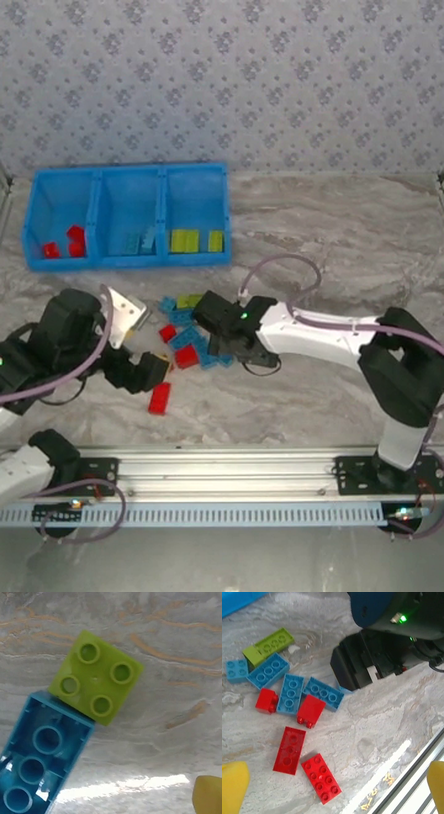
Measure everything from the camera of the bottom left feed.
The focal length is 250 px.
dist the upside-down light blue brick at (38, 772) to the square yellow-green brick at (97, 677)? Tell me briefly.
Just about 5.2 centimetres.
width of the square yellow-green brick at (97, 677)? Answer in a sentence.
It measures about 3.1 centimetres.
